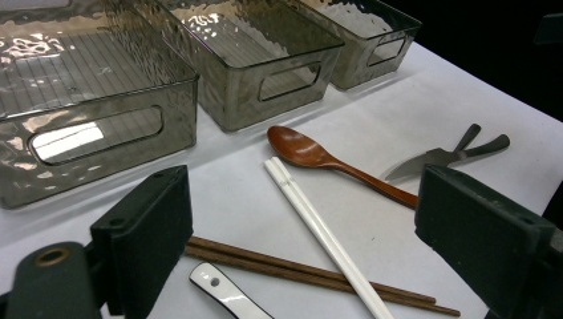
depth to the white chopsticks at <319, 230> (millimeters) = 243
the wooden spoon at <312, 154> depth (millimeters) = 289
additional distance the spot at <408, 221> beyond the spot at <416, 285> (millimeters) = 41
distance from camera to the spot at <458, 293> (millimeters) = 232
deeper object, the spot at <209, 201> vs the spot at <487, 282> = spot at <209, 201>
measured distance the wooden spoon at <312, 154> to the white chopsticks at <319, 230> (millimeters) = 79
sensor-to-spot at <444, 270> distance (millimeters) = 243
